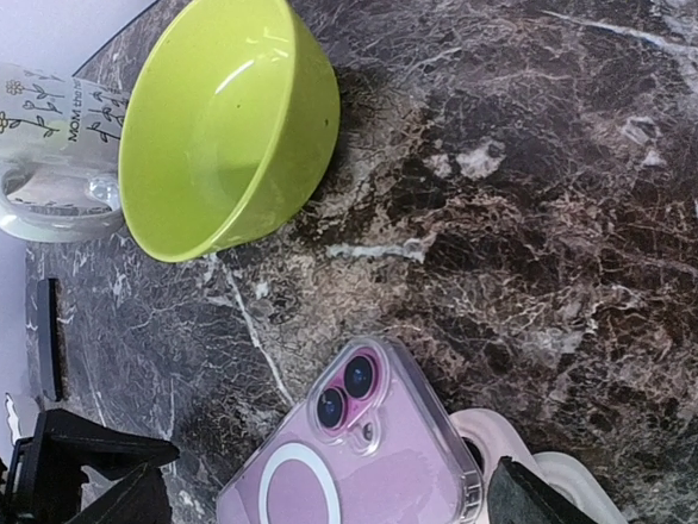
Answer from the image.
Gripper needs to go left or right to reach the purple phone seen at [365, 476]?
For the purple phone seen at [365, 476], it's right.
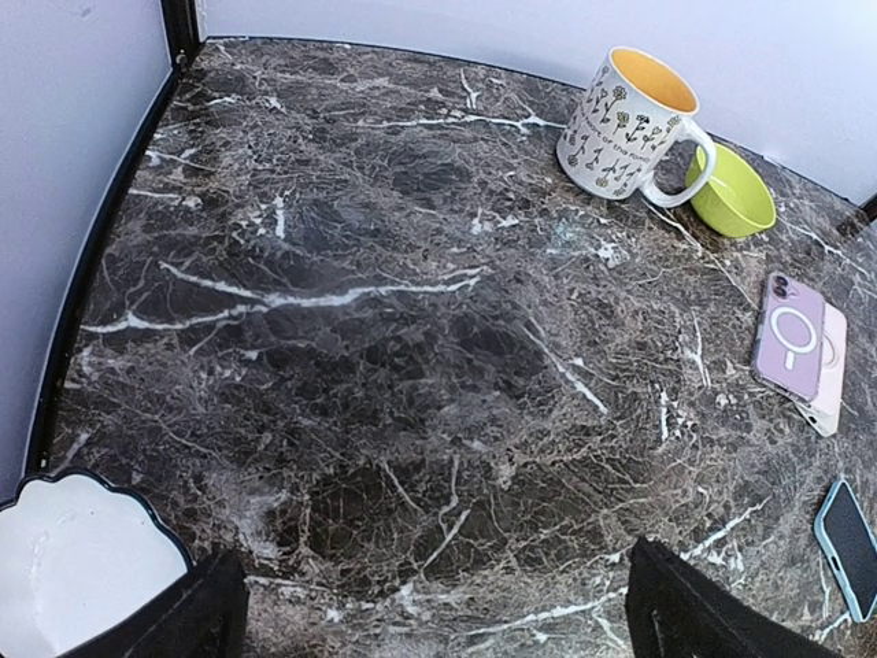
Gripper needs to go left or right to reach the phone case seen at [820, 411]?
For the phone case seen at [820, 411], it's right.
